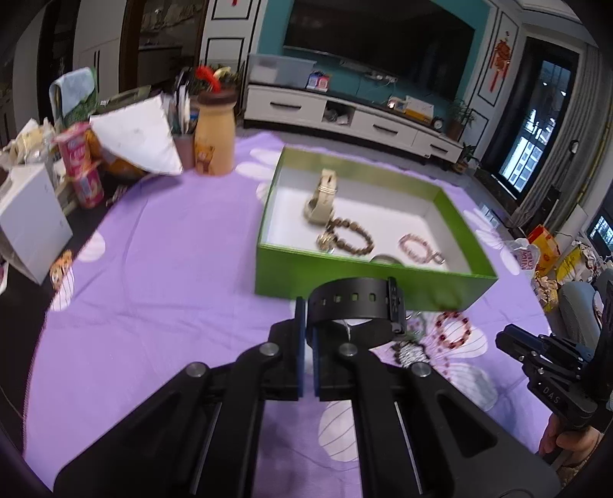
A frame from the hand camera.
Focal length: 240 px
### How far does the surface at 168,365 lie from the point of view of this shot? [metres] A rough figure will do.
About 0.16 m.

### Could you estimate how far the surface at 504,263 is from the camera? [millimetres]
It's 373 mm away.

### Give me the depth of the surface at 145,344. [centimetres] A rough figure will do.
Roughly 16 cm from the viewpoint.

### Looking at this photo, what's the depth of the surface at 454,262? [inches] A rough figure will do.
Roughly 12 in from the viewpoint.

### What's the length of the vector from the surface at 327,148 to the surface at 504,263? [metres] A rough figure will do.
Approximately 1.53 m.

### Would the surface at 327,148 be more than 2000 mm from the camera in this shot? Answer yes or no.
No.

